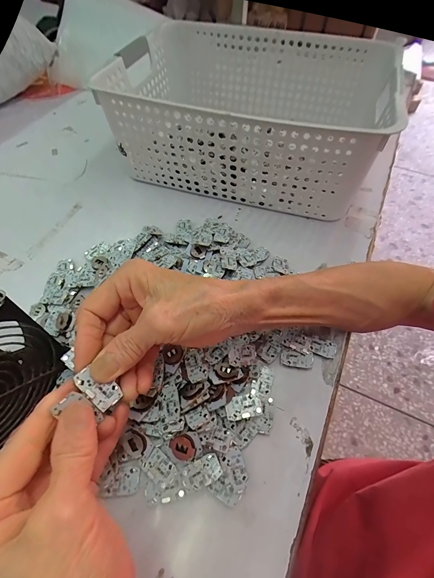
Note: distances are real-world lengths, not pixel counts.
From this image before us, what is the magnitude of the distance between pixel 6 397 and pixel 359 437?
41.31 inches

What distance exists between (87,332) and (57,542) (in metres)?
0.104

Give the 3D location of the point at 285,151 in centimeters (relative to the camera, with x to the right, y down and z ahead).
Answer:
(7.2, -14.5, 30.3)

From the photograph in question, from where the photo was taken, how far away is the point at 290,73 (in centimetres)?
47.3

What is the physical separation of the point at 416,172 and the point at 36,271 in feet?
7.304

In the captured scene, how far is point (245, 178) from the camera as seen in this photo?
35.3cm

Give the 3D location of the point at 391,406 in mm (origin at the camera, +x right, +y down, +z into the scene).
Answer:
(615, 414, 1010)

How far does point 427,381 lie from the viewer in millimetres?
1068

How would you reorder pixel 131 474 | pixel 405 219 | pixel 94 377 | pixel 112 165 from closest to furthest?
1. pixel 94 377
2. pixel 131 474
3. pixel 112 165
4. pixel 405 219

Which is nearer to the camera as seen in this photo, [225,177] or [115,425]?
[115,425]

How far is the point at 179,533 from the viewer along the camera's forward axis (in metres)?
0.202

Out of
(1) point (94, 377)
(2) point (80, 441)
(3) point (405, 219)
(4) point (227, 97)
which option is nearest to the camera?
(2) point (80, 441)

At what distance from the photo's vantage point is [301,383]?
0.845 ft

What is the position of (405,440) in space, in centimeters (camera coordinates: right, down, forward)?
(62.2, 49.9, 94.6)

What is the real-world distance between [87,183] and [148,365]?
33.7cm

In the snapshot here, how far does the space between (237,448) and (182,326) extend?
0.119 m

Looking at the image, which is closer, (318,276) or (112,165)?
(318,276)

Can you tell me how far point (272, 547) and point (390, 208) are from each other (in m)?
1.838

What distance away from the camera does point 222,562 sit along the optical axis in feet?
0.644

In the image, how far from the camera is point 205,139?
1.056 feet

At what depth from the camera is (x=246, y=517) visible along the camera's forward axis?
207mm

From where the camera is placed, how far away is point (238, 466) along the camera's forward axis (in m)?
0.218

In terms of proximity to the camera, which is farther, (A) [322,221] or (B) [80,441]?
(A) [322,221]
